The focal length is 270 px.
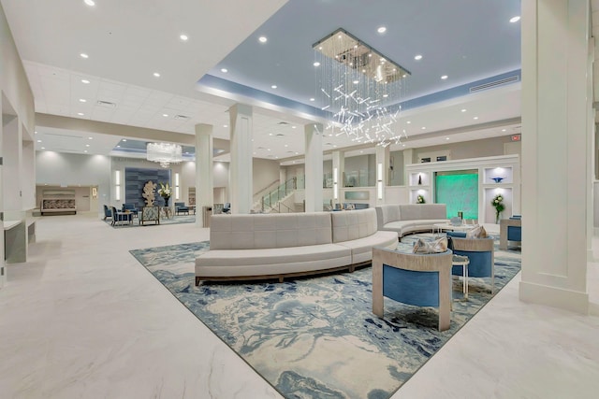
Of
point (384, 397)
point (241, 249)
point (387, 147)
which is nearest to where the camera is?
point (384, 397)

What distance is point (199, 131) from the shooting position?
11.0m

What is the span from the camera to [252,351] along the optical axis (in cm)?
224

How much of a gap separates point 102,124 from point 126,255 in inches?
306

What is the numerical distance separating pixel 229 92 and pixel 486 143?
40.0 ft

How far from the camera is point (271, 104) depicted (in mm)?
8805

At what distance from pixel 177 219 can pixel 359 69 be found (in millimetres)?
12203

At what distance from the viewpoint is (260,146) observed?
16094 mm

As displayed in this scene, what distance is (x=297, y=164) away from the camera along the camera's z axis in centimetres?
2372

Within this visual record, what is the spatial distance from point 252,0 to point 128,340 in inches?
178

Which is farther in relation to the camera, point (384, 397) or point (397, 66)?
point (397, 66)

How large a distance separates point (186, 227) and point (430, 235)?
29.6ft

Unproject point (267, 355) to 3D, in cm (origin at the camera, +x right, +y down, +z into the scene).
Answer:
(-26, 124, 219)

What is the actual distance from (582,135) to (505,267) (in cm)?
275

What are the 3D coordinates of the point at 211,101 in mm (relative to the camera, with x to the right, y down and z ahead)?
(-2549, -2862, 8000)

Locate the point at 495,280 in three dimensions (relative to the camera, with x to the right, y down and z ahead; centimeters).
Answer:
(294, 122, 411)

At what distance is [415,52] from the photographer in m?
6.35

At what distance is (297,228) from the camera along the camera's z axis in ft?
14.9

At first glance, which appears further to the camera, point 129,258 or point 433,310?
point 129,258

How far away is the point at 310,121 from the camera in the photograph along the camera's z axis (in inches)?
400

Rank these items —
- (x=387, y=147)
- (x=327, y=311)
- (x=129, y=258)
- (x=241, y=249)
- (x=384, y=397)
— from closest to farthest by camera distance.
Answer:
(x=384, y=397) → (x=327, y=311) → (x=241, y=249) → (x=129, y=258) → (x=387, y=147)

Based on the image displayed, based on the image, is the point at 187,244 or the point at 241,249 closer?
the point at 241,249

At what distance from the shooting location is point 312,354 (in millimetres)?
2199
